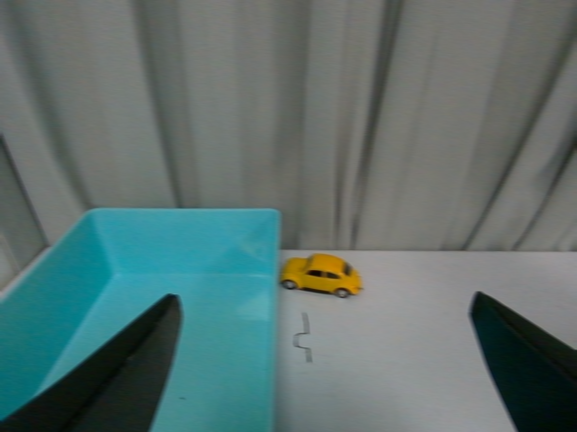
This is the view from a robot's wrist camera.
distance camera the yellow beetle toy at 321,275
~0.457 meters
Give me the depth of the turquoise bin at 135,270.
~0.499 meters
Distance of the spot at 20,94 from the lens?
~0.410 meters
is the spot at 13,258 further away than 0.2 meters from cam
Yes
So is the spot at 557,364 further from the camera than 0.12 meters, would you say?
No
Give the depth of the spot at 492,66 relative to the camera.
~0.404 meters
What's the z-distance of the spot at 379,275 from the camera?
~0.513 meters
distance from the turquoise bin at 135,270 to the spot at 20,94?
~0.252 meters
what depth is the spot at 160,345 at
~0.086 meters
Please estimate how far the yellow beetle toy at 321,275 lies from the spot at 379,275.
~0.105 meters
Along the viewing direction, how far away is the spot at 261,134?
~0.459 meters
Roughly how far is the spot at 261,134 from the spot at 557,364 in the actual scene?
~0.421 meters
